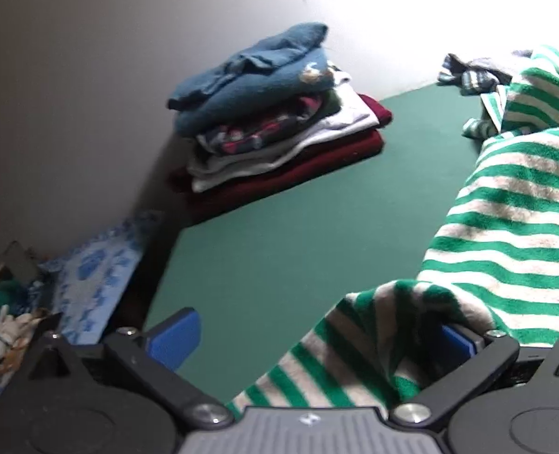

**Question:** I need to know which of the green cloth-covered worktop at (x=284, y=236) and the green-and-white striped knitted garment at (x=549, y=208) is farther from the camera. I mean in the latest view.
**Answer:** the green cloth-covered worktop

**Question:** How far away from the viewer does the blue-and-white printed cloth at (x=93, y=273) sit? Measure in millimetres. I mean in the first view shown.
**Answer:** about 537 millimetres

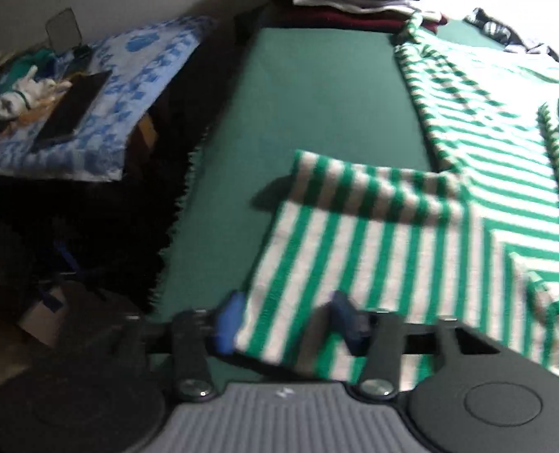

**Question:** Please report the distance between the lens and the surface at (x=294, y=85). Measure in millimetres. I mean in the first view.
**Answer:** about 382 millimetres

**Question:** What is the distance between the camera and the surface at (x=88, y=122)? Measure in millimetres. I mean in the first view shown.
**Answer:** about 613 millimetres

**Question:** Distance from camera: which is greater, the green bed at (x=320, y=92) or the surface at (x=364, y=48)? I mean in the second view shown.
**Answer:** the surface at (x=364, y=48)

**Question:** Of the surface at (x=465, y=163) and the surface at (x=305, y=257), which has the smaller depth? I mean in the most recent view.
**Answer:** the surface at (x=305, y=257)

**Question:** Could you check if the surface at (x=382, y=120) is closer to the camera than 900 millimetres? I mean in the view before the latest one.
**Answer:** yes

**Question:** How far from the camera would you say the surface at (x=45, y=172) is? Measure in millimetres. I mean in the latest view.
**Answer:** about 296 millimetres

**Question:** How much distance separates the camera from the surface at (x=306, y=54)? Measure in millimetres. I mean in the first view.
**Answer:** about 392 millimetres

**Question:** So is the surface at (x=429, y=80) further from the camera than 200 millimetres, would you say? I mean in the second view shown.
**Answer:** yes

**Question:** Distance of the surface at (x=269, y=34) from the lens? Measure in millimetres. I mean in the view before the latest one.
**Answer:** about 530 millimetres

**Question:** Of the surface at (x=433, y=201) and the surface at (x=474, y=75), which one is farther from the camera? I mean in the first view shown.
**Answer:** the surface at (x=474, y=75)

